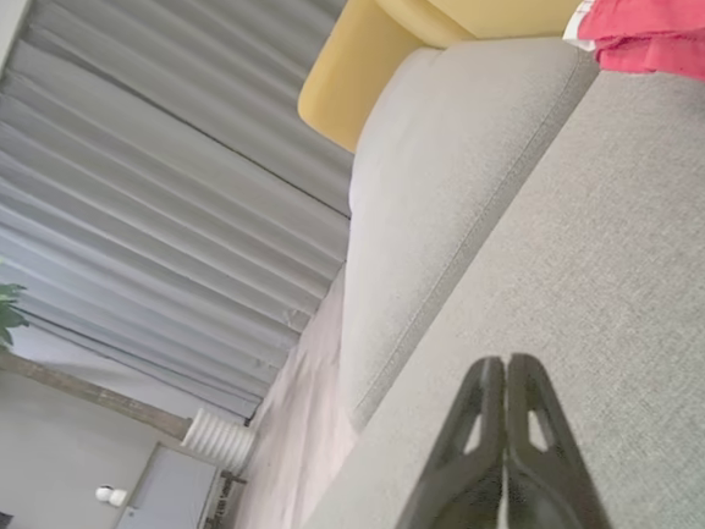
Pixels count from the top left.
Input: Say the depth of pixel column 39, row 328.
Output: about 4.35 meters
Input: For pixel column 273, row 189 and pixel column 418, row 208, which is farther from the camera?
Output: pixel column 273, row 189
Input: For this image, determine the depth of pixel column 221, row 59.
Output: about 3.87 meters
Input: Which object lies further away from the lens, pixel column 378, row 439 or pixel column 194, row 440?
Output: pixel column 194, row 440
Input: Guess how far pixel column 210, row 279 is from the lens.
Output: about 4.30 meters
